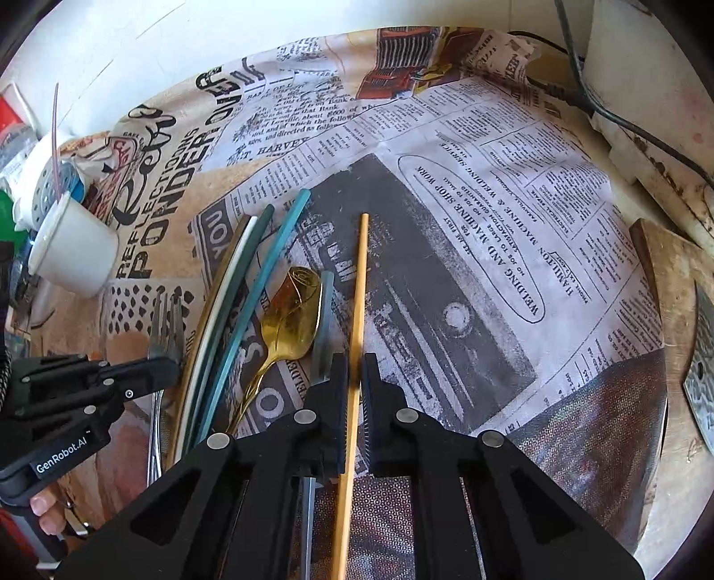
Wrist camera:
Operator: Is it the case that the silver metal fork at x=166, y=330 is closer to the camera than the pale wooden chopstick at x=363, y=277? Answer yes or no.
Robot: No
Operator: Compare the spot at x=317, y=365 with the spot at x=421, y=149: which one is closer to the camera?
Robot: The spot at x=317, y=365
Operator: Distance of the pale wooden chopstick at x=363, y=277 relative to the silver metal fork at x=166, y=330 in millimeters?
Robot: Approx. 141 millimeters
Operator: please estimate depth for the spot at x=266, y=377
In millimeters, please.
Robot: Approx. 136 millimeters
Operator: How much more distant from the viewpoint is the spot at x=247, y=212 than the spot at x=582, y=322 in millimeters?
Robot: Approx. 72 millimeters
Operator: I want to know how far the spot at x=380, y=132 is from the camera. In millimeters, please.
Robot: Approx. 183 millimeters
Operator: How far does the camera sit from the spot at x=473, y=255 in millimeters?
Robot: Approx. 135 millimeters
Operator: If you stretched a string from the spot at x=421, y=149 straight to the spot at x=266, y=377, how long would it be in millimeters?
Robot: Approx. 176 millimeters
